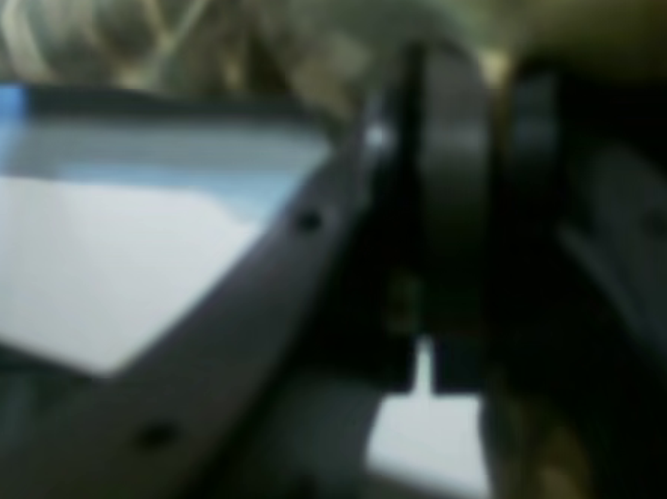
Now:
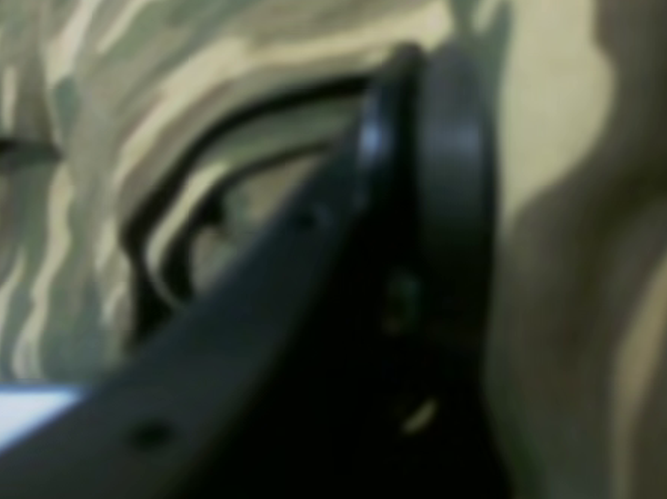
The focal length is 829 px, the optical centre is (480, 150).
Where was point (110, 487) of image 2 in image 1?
on the gripper
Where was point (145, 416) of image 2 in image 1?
on the gripper
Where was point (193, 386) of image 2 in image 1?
on the gripper
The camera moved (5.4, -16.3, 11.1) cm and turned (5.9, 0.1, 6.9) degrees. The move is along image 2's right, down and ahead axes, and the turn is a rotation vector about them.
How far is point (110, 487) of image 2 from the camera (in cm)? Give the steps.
Same point in image 1: it moves with the camera, so can't triangulate
Depth: about 5.2 cm
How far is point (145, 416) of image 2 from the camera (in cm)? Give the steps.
Same point in image 1: it moves with the camera, so can't triangulate
Depth: about 6.0 cm
